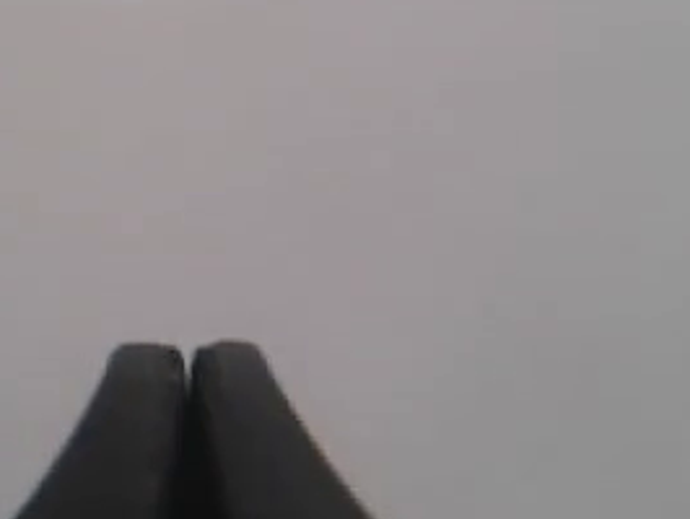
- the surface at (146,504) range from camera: 3.5 in
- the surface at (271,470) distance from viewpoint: 3.7 in
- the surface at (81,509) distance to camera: 3.4 in
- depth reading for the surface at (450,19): 15.1 in
